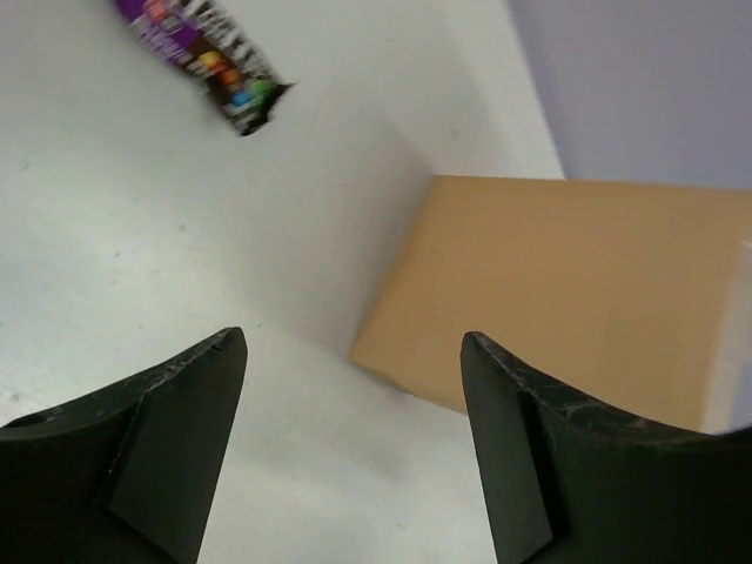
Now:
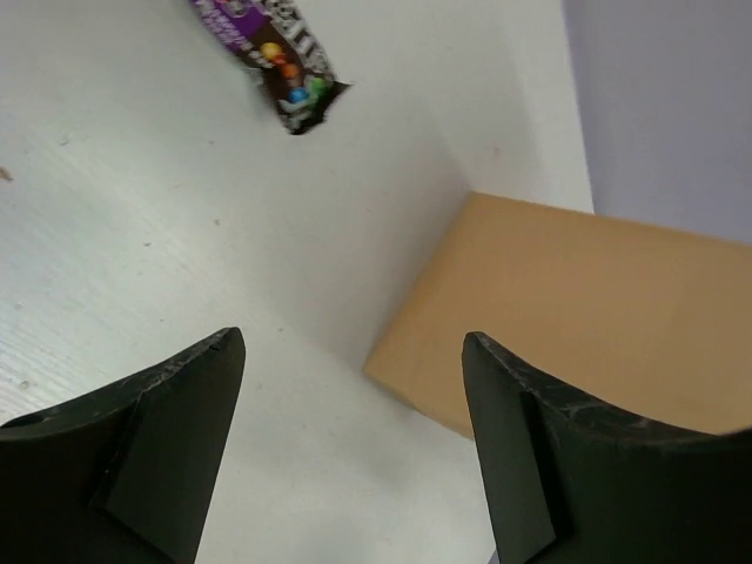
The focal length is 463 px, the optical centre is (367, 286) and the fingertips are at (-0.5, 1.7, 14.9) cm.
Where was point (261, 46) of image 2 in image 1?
[200, 56]
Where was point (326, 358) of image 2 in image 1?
[310, 350]
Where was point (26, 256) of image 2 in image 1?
[2, 277]
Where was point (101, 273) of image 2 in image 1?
[76, 286]
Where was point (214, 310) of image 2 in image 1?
[191, 312]
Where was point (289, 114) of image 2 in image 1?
[236, 117]
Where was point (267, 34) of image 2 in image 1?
[203, 45]
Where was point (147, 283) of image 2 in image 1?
[122, 292]
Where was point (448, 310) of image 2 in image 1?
[426, 290]
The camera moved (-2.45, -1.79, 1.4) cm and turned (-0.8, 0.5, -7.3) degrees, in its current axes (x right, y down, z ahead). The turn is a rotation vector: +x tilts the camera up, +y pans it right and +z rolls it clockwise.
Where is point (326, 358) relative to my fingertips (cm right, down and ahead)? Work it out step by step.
In image 1: (310, 350)
Lens distortion: small
Corrected for the turn = (310, 350) rotated by (0.8, -0.5, 7.3) degrees = (299, 336)
Shift in x = 299 − 326 = -27 px
Pixels from centre = 299 − 367 = -68 px
Depth = (focal length × move right − pixels from centre × move ahead) / shift = (463 × (-2.45) − (-68) × 1.4) / (-27) = (-1134.35 − (-95.2)) / (-27) = -1039.15 / (-27) = 38.5 cm
Right of the camera = (x − centre x) × depth / focal length = (326 − 367) × 38.5 / 463 = -3.4 cm
Down from the camera = (y − centre y) × depth / focal length = (358 − 286) × 38.5 / 463 = 6.0 cm
From the fingertips = (right, down, depth) − fingertips = (-3.4, 6.0, 38.5) − (-0.5, 1.7, 14.9) = (-2.9, 4.3, 23.6) cm
Between the fingers? no
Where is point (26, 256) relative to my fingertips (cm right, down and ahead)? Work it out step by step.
In image 1: (2, 277)
Lens distortion: small
Corrected for the turn = (2, 277) rotated by (0.8, -0.5, 7.3) degrees = (0, 224)
Shift in y = 224 − 256 = -32 px
Pixels from centre = 224 − 286 = -62 px
Depth = (focal length × move down − pixels from centre × move ahead) / shift = (463 × (-1.79) − (-62) × 1.4) / (-32) = (-828.77 − (-86.8)) / (-32) = -741.97 / (-32) = 23.2 cm
Right of the camera ≈ -17.3 cm
Down from the camera ≈ -1.5 cm
From the fingertips = (right, down, depth) − fingertips = (-17.3, -1.5, 23.2) − (-0.5, 1.7, 14.9) = (-16.8, -3.2, 8.3) cm
Between the fingers? no
